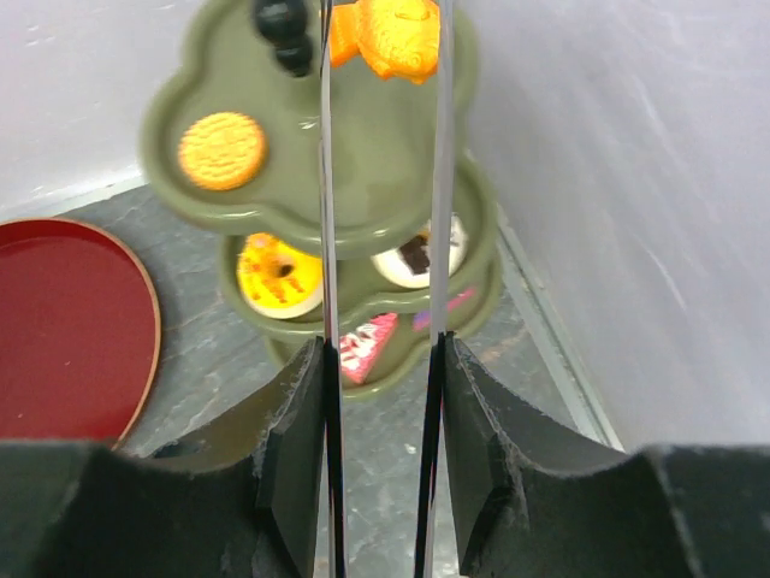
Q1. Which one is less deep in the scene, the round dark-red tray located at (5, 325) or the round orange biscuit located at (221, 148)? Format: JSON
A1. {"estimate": "round orange biscuit"}

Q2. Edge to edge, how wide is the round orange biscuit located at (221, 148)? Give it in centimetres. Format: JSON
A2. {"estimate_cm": 5.0}

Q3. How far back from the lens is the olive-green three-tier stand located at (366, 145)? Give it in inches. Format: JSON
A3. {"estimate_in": 11.4}

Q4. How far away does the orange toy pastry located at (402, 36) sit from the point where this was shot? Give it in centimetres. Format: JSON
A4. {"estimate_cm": 21.0}

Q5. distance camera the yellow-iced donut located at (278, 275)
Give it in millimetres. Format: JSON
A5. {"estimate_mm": 373}

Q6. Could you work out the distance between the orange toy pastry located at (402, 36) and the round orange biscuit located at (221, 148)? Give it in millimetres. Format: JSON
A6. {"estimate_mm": 130}

